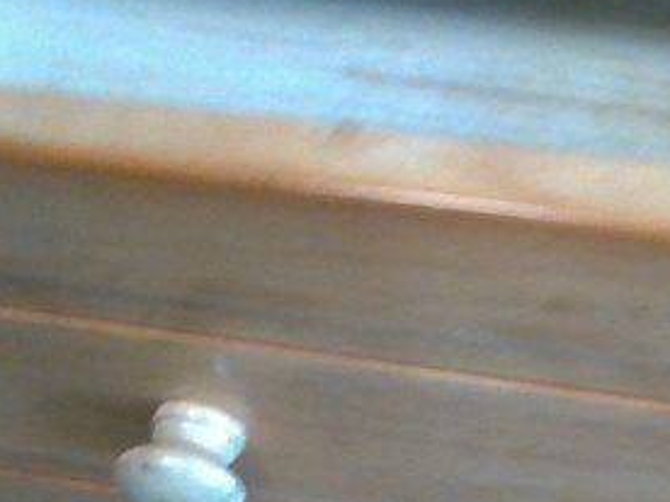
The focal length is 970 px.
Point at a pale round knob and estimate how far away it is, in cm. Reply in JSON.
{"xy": [173, 478], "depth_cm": 17.8}
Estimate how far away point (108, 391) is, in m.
0.188
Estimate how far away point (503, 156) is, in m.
0.134
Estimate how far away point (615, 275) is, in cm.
13.5
